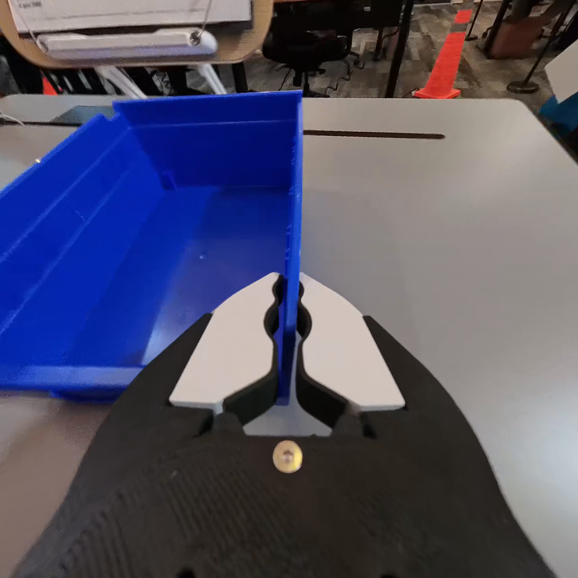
(1) depth of the spot at [67, 79]
A. 74.7 in
B. 157.5 in
C. 332.0 in
Solution: A
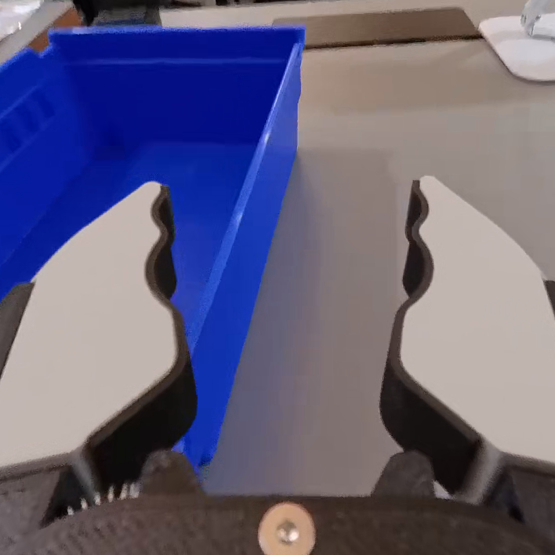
(2) depth of the spot at [378, 424]
A. 4.9 in
B. 17.9 in
C. 9.3 in
D. 34.4 in
Solution: C
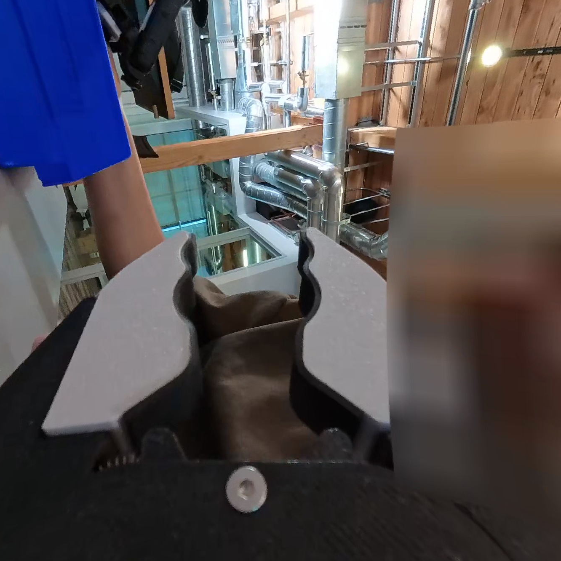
(3) depth of the spot at [104, 121]
A. 5.9 in
B. 10.1 in
Solution: B
